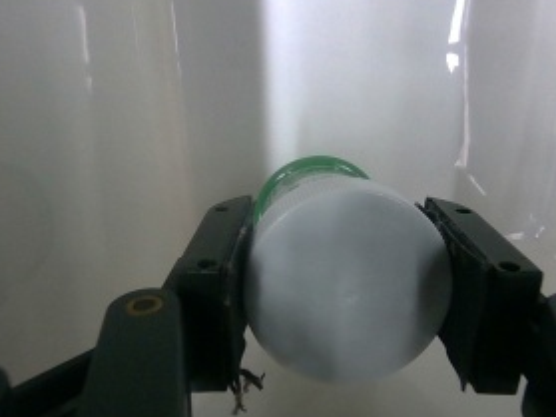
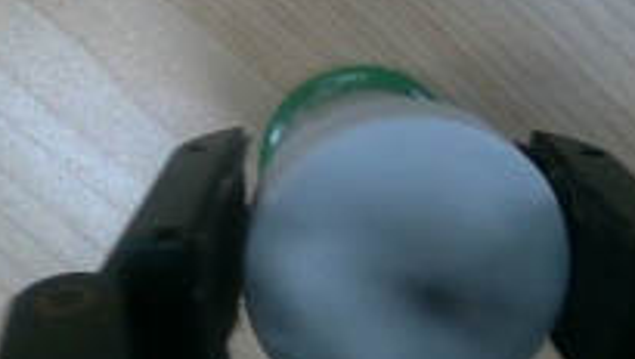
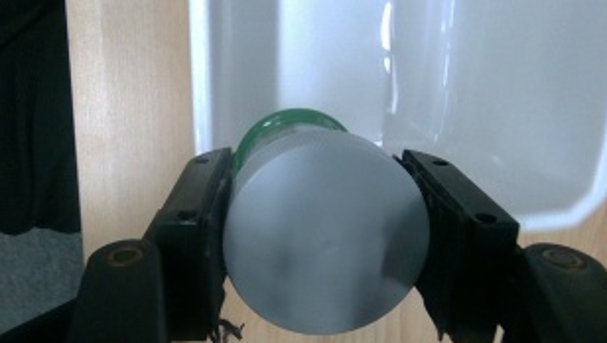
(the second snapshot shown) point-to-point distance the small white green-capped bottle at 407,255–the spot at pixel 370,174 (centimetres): 1.1
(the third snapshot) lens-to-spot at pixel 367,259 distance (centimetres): 8.4
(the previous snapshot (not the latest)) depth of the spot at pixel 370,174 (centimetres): 7.9
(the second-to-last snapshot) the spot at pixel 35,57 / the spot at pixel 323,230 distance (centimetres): 7.3
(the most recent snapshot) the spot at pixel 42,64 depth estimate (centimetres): 28.8
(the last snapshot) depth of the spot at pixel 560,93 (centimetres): 31.8
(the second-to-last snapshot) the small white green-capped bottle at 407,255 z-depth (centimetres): 8.1
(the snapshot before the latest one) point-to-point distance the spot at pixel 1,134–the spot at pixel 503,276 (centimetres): 9.5
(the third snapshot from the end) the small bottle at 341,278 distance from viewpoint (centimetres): 8.2
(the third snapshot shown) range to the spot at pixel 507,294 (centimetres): 7.7
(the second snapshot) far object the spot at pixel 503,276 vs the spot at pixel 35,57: spot at pixel 35,57
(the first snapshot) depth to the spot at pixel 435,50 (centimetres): 15.9
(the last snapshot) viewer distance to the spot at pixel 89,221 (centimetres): 27.7
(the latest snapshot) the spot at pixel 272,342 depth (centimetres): 32.7
